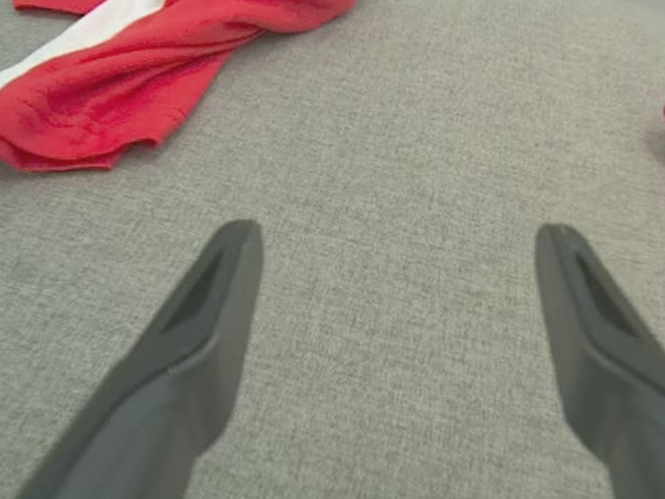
Input: Guess how far the spot at pixel <636, 34> is from the lens.
Output: 360 mm
Input: Guess how far the spot at pixel <510, 4> is from the lens.
Output: 364 mm
Input: Guess how far the spot at pixel <553, 172> is from the lens.
Output: 254 mm
Input: Guess how far the spot at pixel <294, 392> is from the lens.
Output: 186 mm
Input: Guess how far the spot at pixel <179, 323> is from the lens.
Output: 86 mm
Input: Guess how far the spot at pixel <410, 211> is from the lens.
Output: 232 mm
Input: How far does the spot at pixel <410, 301> lie from the point of view of this shot?
Output: 207 mm
